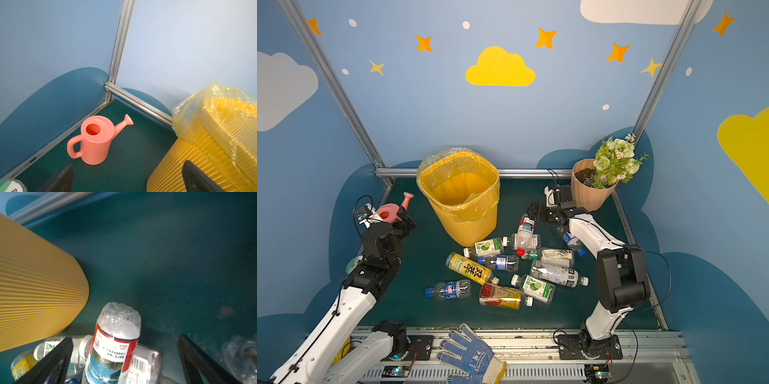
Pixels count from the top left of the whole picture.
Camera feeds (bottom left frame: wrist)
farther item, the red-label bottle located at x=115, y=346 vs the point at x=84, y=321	the point at x=84, y=321
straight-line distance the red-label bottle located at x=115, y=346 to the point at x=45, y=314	166 mm
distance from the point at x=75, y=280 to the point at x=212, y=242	291 mm
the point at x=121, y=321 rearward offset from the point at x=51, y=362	63 mm
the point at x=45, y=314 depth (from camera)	204 mm
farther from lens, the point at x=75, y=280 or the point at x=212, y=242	the point at x=75, y=280
